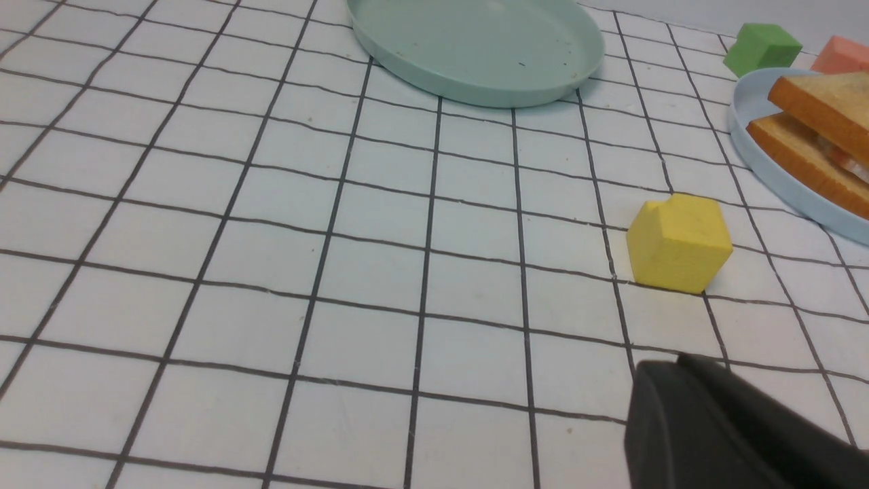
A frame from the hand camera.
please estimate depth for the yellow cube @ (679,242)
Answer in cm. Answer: Looks like 28.2 cm.
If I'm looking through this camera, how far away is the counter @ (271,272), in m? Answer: Estimated at 0.263 m.
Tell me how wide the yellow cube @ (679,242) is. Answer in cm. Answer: I'd say 5.0 cm.
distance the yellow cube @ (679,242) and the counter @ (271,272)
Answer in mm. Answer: Looks like 183 mm.
